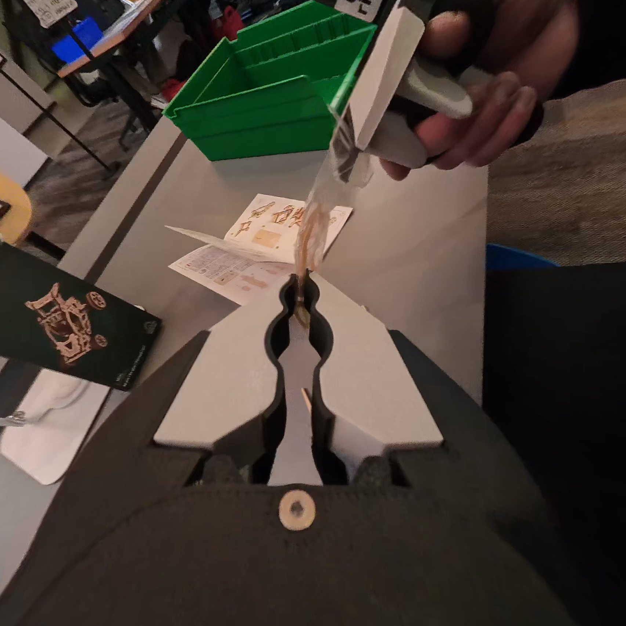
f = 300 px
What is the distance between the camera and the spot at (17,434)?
It's about 378mm away.

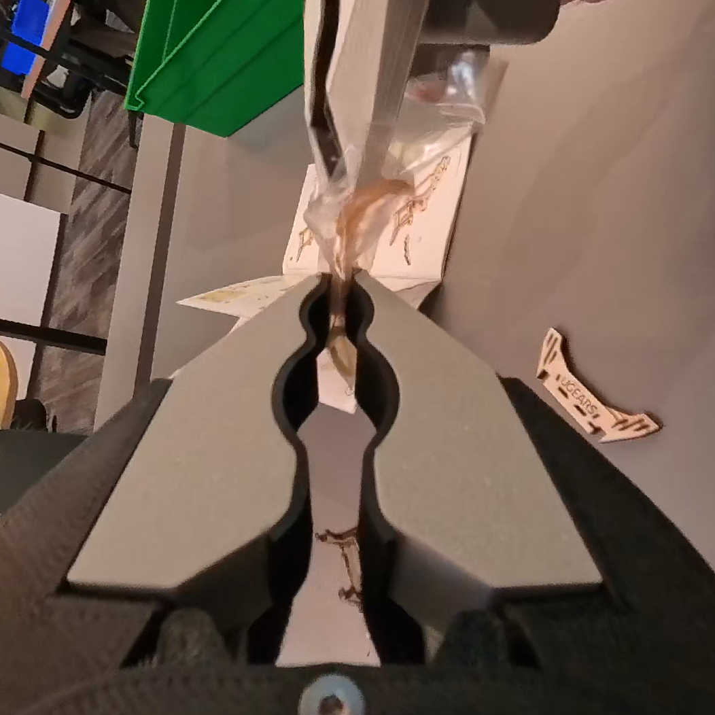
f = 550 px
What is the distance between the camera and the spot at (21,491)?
It's about 337mm away.

